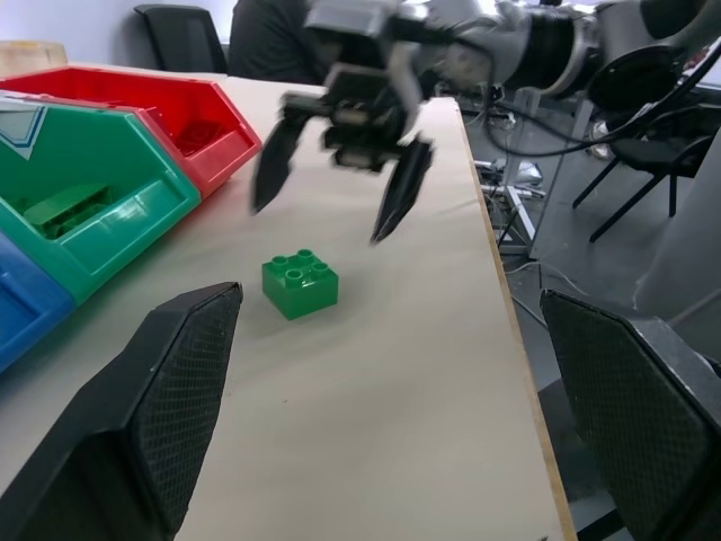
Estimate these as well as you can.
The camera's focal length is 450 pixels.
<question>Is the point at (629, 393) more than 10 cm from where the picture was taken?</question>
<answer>no</answer>
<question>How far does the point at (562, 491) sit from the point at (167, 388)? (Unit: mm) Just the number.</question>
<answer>166</answer>
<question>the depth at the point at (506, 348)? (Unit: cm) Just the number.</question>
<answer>24.0</answer>
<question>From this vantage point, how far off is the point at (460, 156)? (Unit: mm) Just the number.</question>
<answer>507</answer>
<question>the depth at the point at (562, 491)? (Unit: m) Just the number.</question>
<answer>0.171</answer>
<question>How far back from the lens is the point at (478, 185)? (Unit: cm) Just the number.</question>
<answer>43.2</answer>
